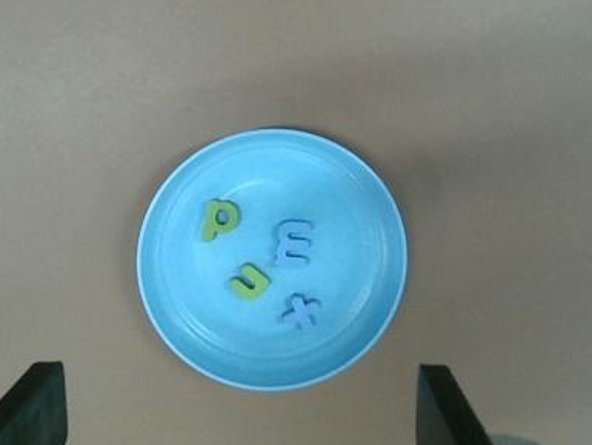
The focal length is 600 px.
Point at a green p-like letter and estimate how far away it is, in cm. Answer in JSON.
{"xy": [220, 211], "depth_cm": 45.3}
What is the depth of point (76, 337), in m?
0.47
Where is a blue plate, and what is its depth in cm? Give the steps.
Pixel: (271, 247)
Opposite edges: (177, 353), (366, 165)
Size in pixels = sqrt((366 - 177)^2 + (353 - 165)^2) = 267 px
Real size ≈ 20.0 cm
Distance from the camera = focal length * real size / size in pixels = 600 * 20.0 / 267 = 44.9 cm
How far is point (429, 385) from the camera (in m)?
0.14
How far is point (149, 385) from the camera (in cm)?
47.7
